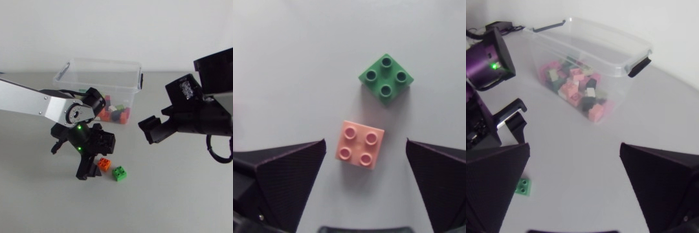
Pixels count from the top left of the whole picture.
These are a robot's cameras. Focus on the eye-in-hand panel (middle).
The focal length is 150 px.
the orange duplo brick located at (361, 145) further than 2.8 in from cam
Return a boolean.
True
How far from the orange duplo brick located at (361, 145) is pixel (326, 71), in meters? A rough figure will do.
0.08 m
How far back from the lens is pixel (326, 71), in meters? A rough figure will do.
0.14 m
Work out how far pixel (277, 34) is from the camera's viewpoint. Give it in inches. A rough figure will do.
6 in
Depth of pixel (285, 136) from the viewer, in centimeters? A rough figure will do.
14 cm
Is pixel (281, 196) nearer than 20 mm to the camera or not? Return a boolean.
False
